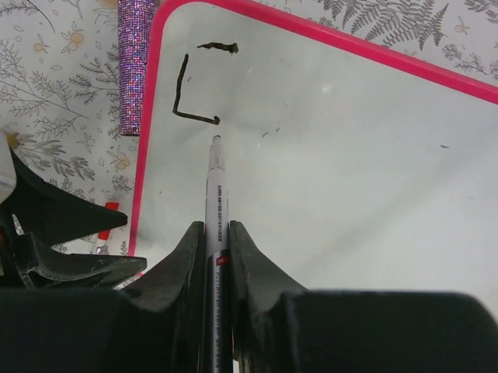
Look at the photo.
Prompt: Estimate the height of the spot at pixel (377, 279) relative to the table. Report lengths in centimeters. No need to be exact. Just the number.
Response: 11

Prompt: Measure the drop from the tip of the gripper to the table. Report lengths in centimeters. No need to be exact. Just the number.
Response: 23

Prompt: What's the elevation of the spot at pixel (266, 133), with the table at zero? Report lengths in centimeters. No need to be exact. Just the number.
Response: 18

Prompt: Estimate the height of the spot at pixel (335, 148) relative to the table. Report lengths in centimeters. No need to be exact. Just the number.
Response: 19

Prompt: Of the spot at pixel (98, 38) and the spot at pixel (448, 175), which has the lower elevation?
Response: spot at pixel (98, 38)

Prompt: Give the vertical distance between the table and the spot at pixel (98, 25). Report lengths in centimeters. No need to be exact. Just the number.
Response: 0

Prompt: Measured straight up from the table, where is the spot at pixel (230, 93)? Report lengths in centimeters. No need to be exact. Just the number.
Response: 19

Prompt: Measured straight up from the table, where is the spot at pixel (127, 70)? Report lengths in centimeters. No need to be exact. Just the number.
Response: 4

